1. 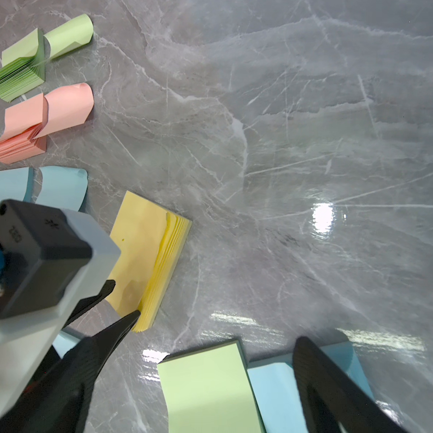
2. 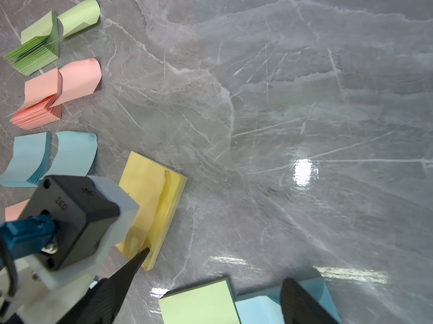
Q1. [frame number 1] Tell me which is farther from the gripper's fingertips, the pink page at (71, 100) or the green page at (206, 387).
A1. The pink page

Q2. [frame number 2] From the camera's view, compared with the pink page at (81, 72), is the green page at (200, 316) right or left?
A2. Right

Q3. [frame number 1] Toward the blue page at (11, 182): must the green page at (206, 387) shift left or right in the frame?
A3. Left

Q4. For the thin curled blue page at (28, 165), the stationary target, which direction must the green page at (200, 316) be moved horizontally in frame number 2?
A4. Left

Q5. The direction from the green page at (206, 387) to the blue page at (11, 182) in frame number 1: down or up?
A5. Up

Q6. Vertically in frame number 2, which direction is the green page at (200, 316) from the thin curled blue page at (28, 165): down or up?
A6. Down

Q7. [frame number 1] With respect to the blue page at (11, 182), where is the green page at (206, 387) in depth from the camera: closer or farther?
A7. Closer

